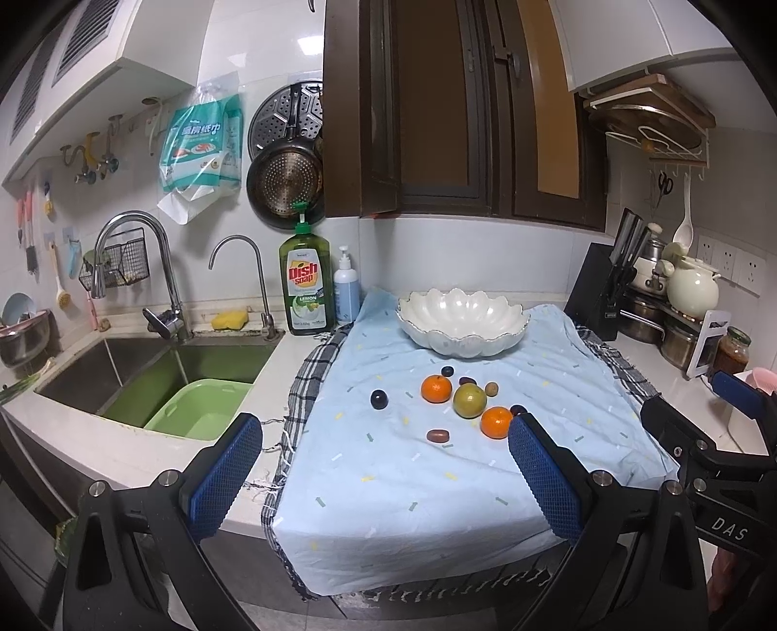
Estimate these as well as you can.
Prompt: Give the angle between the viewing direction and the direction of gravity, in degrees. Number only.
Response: 69

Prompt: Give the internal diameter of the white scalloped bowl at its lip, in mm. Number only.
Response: 266

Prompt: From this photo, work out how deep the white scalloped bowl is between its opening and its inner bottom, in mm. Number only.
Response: 60

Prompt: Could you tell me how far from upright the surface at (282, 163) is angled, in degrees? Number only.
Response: 0

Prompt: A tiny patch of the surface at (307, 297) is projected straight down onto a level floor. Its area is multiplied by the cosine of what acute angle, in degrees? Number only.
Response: 89

